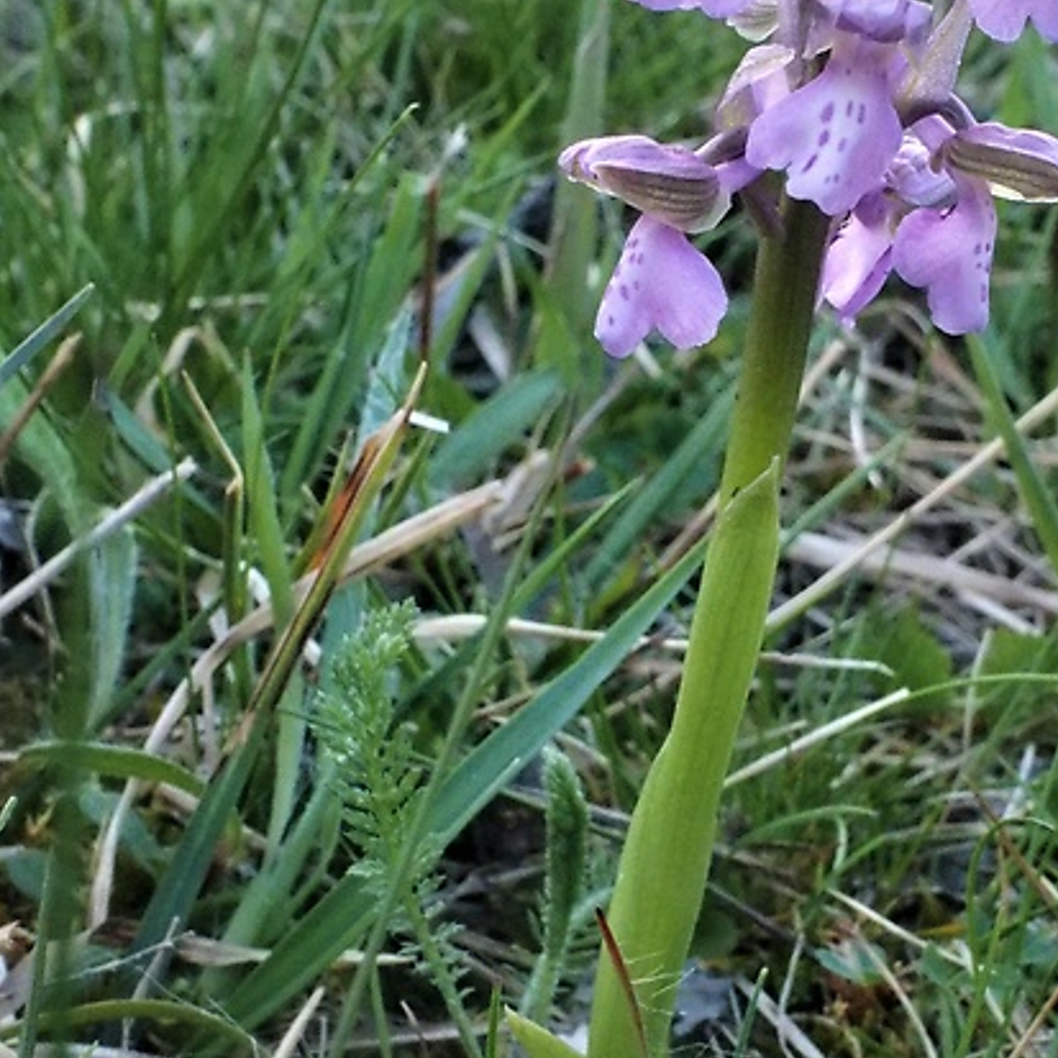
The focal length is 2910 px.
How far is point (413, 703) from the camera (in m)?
0.30
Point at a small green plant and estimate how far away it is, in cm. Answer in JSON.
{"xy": [823, 211], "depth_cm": 23.1}
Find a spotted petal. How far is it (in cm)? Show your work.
Location: (951, 257)
Endpoints: (951, 331), (959, 183)
Apparent span = sqrt((959 - 951)^2 + (331 - 183)^2) = 148 px
Actual span: about 1.2 cm
Distance from the camera = focal length * actual span / apparent span = 2910 * 1.2 / 148 = 23.6 cm
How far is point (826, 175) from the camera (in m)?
0.23
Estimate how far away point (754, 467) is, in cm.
24.2
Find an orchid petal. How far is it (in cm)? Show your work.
Location: (831, 134)
Endpoints: (785, 185), (887, 70)
Apparent span = sqrt((887 - 785)^2 + (185 - 70)^2) = 154 px
Actual span: about 1.2 cm
Distance from the camera = focal length * actual span / apparent span = 2910 * 1.2 / 154 = 22.7 cm
